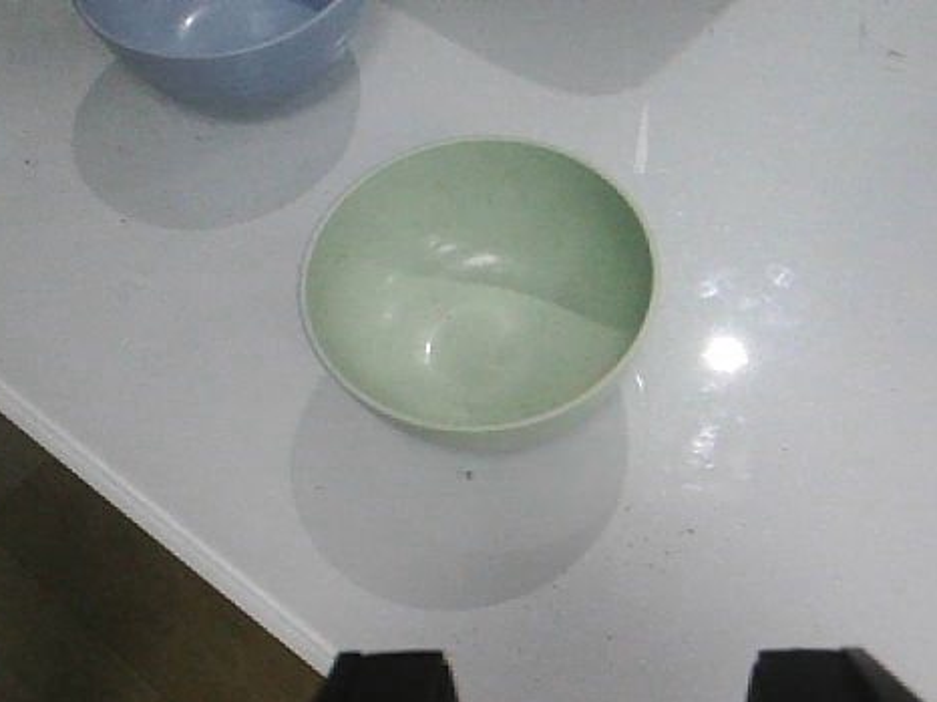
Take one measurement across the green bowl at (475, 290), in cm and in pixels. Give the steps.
Real span ≈ 13.1 cm
Edge pixels: (302, 287), (652, 287)
Span in pixels = 652 - 302 = 350 px
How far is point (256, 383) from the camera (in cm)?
42.1
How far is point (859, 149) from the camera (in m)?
0.476
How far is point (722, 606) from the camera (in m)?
0.377
